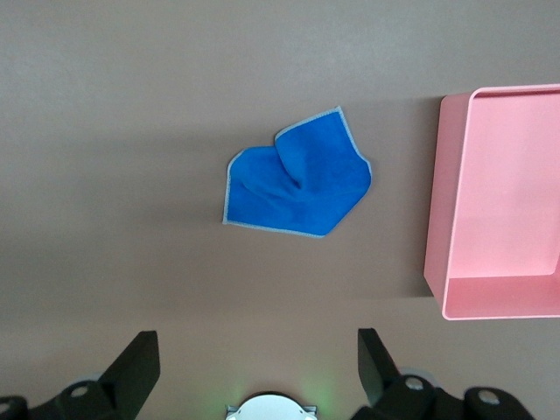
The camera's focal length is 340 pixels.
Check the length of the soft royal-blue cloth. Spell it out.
twenty-four centimetres
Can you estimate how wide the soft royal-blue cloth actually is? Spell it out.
seventeen centimetres
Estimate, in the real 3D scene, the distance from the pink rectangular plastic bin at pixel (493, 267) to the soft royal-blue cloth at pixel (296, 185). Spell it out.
thirty-seven centimetres
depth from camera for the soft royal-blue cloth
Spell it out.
fifty centimetres
